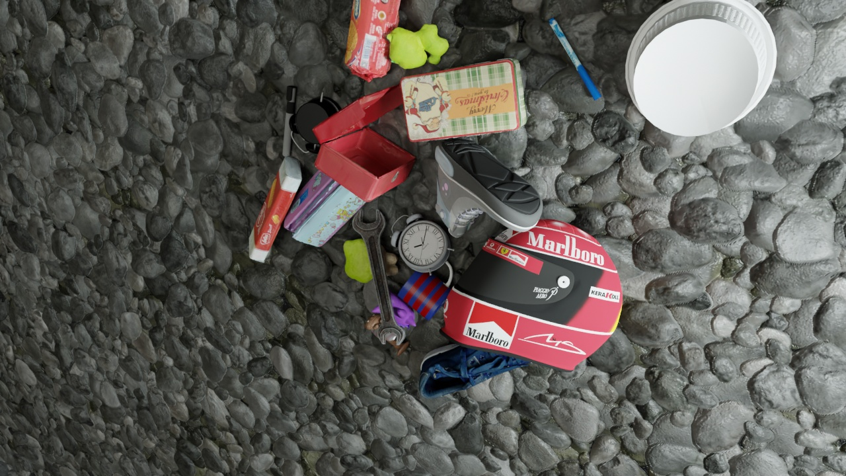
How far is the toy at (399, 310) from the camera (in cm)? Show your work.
Endpoints: (378, 306), (416, 325)
Actual size ≈ 8.4 cm
Size in pixels = sqrt((416 - 378)^2 + (325 - 306)^2) = 42 px
Focal length ≈ 610 px
Distance = focal length * actual size / size in pixels = 610 * 8.4 / 42 = 122.0 cm
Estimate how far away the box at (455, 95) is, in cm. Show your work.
Endpoints: (403, 111), (524, 92)
Actual size ≈ 20.4 cm
Size in pixels = sqrt((524 - 403)^2 + (111 - 92)^2) = 122 px
Distance = focal length * actual size / size in pixels = 610 * 20.4 / 122 = 102.0 cm
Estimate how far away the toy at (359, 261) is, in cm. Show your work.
Endpoints: (354, 239), (361, 283)
Actual size ≈ 8.8 cm
Size in pixels = sqrt((361 - 354)^2 + (283 - 239)^2) = 45 px
Distance = focal length * actual size / size in pixels = 610 * 8.8 / 45 = 119.3 cm
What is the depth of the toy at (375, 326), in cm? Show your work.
Endpoints: (368, 318), (405, 351)
Actual size ≈ 10.3 cm
Size in pixels = sqrt((405 - 368)^2 + (351 - 318)^2) = 50 px
Distance = focal length * actual size / size in pixels = 610 * 10.3 / 50 = 125.7 cm
